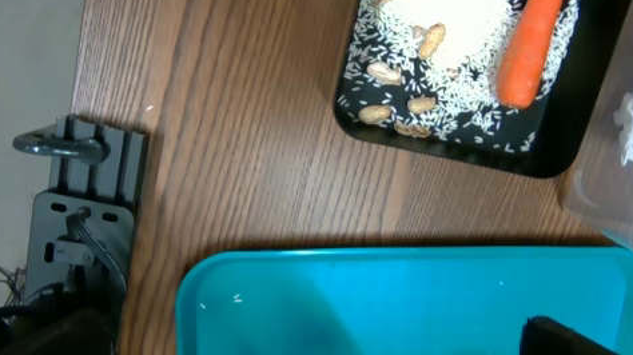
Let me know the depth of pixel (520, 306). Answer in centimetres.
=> About 38.6 centimeters.
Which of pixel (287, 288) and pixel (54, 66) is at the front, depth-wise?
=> Pixel (287, 288) is the nearer one.
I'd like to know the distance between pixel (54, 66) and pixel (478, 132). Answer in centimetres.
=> Roughly 104.8 centimeters in a straight line.
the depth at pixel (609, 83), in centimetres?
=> Approximately 34.8 centimeters.
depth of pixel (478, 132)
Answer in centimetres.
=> Estimated at 34.7 centimeters.
